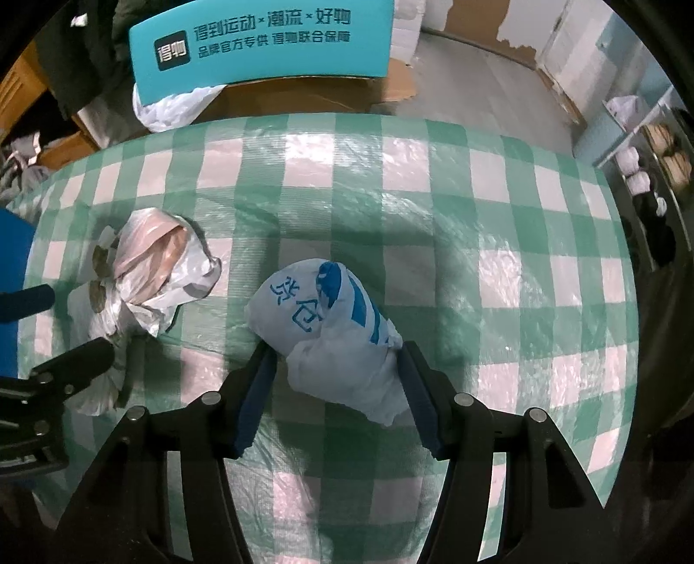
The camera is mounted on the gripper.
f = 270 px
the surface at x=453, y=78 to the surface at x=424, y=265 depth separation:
0.57 metres
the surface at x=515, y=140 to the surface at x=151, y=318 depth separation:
0.02 metres
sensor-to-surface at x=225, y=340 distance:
0.14 metres
